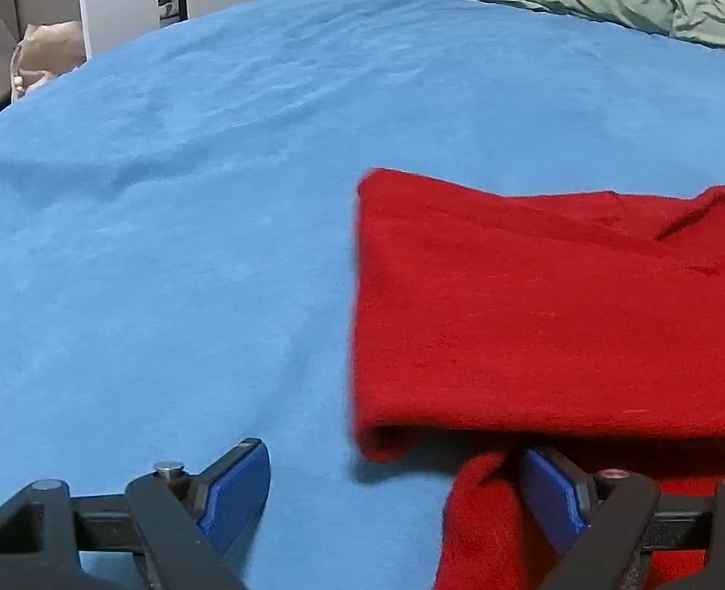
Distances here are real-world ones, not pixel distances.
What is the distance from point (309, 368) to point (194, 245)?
0.089 m

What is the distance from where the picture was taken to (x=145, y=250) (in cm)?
22.4

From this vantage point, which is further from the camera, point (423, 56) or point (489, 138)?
point (423, 56)

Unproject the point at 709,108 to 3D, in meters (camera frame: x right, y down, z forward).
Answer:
(0.357, -0.199, 0.471)

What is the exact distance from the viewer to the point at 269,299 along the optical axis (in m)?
0.200

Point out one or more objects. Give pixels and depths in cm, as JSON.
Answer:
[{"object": "blue bed", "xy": [138, 252], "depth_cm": 22.2}]

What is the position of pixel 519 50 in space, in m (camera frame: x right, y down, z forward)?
(0.174, -0.280, 0.570)

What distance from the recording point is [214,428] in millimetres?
152

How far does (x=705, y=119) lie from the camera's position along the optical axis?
433 mm

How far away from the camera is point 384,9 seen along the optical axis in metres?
0.725

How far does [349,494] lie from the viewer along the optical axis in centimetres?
13.6

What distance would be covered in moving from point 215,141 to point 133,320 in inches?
6.29

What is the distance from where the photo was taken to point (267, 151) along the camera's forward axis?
1.008ft

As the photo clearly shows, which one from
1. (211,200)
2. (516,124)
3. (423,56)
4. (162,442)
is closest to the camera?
(162,442)

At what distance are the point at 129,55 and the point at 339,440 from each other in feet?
1.536

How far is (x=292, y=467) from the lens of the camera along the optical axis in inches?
5.62

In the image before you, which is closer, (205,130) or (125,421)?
(125,421)

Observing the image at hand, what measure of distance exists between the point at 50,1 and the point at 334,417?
89.2 cm
